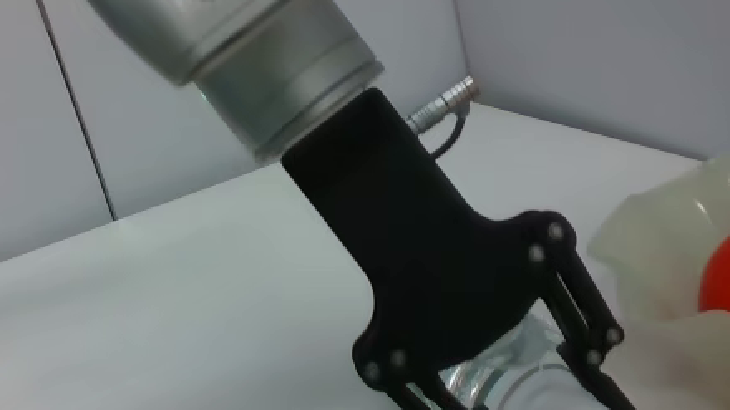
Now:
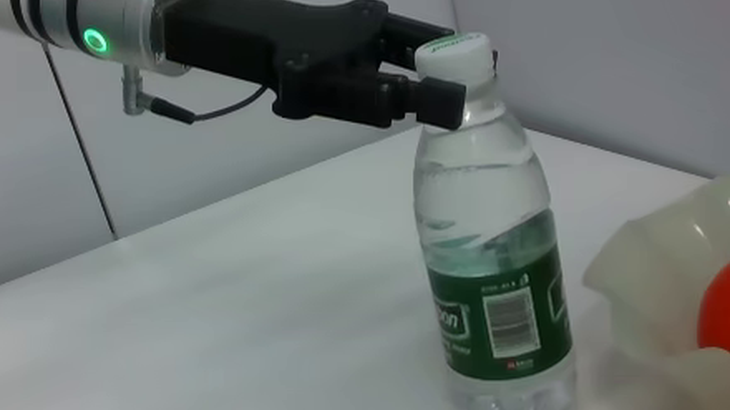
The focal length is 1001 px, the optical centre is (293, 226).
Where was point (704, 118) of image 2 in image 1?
[701, 101]
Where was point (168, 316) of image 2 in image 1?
[170, 290]
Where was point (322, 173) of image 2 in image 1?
hidden
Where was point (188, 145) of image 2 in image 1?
[187, 126]
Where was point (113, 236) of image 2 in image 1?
[112, 216]
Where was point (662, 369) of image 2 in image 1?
[668, 331]
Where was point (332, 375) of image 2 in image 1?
[337, 346]
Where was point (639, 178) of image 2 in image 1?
[636, 161]
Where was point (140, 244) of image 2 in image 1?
[139, 223]
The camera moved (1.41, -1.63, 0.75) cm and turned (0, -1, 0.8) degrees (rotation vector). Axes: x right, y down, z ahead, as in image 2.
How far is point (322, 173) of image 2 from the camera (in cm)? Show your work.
In image 1: hidden, so can't triangulate
Depth ≈ 89.4 cm
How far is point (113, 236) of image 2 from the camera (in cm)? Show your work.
In image 1: (112, 216)
Lens distortion: small
With the camera's turn undone = (112, 216) rotated by (0, 1, -0.8) degrees = (130, 218)
Disparity in y = 218 - 236 = -18 px
Pixels from centre = 218 - 226 = -8 px
Depth = (focal length · move down - pixels from centre · move ahead) / disparity = (1001 · (-1.63) - (-8) · 0.75) / (-18) = (-1631.63 - (-6)) / (-18) = -1625.63 / (-18) = 90.3 cm
